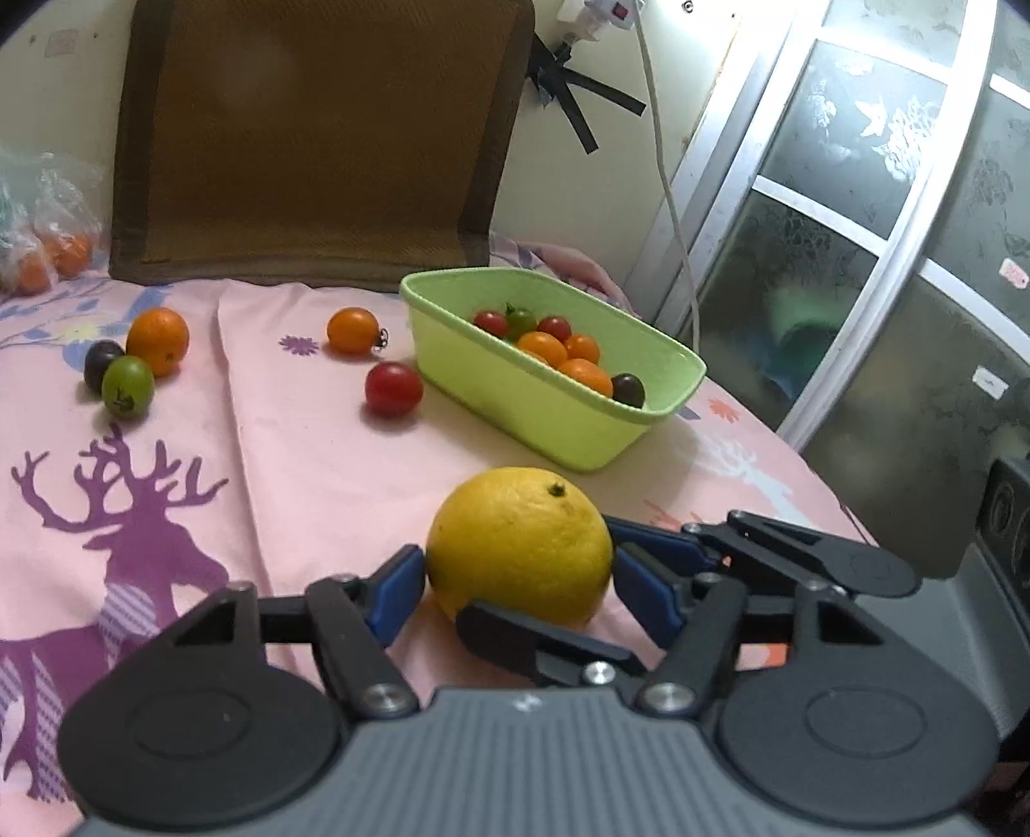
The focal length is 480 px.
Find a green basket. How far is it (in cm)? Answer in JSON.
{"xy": [563, 420], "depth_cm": 23.1}
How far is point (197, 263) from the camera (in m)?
0.30
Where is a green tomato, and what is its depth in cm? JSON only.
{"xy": [127, 387], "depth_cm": 15.3}
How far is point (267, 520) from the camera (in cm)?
15.6
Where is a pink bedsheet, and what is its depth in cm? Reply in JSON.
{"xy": [259, 472], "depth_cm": 17.2}
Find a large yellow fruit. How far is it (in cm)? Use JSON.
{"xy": [516, 539], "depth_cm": 12.6}
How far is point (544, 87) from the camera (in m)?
0.40
